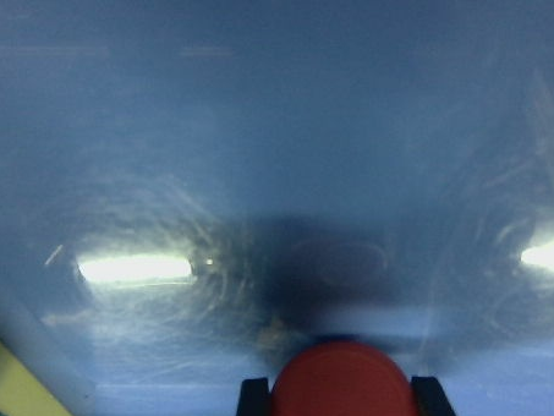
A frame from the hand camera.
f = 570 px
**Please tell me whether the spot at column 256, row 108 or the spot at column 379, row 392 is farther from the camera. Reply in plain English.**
When the spot at column 256, row 108 and the spot at column 379, row 392 are compared by camera distance, the farther is the spot at column 379, row 392.

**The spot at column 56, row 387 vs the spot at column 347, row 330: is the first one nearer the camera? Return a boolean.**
False

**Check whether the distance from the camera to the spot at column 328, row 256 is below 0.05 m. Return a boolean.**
False

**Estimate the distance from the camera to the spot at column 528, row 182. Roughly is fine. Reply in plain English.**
From the lens, the spot at column 528, row 182 is about 0.11 m away.

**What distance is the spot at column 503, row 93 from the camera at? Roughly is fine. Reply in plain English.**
The spot at column 503, row 93 appears at a camera distance of 0.09 m.

